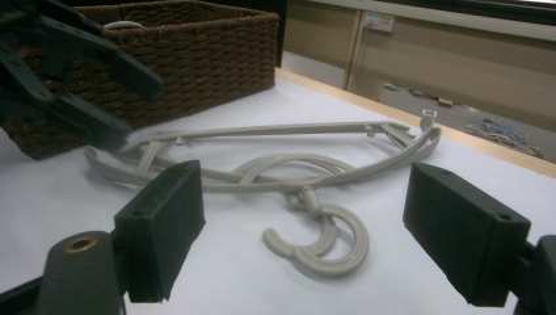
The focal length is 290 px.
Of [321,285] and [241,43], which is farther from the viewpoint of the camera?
[241,43]

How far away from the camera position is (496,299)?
71 mm

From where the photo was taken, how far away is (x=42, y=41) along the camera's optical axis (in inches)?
7.82

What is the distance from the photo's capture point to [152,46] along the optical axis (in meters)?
0.34

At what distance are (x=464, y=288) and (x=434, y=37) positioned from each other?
1.60m

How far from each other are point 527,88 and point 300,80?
1.31 m

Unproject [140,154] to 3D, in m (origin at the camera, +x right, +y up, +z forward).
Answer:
(-0.152, 0.005, 0.318)

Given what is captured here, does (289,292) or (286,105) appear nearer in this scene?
(289,292)

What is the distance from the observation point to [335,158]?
1.127ft

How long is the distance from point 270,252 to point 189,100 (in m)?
0.27

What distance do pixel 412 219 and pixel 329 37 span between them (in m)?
1.71

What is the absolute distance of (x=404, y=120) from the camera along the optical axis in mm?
492

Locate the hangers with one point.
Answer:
(276,167)

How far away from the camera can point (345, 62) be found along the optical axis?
1.64 m

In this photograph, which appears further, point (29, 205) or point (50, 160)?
point (50, 160)

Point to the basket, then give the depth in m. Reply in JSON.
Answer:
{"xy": [197, 40], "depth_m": 0.378}

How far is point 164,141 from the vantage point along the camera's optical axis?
0.34 meters

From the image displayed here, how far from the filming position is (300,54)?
1783mm

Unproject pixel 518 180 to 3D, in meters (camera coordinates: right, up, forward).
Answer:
(0.282, -0.025, 0.329)
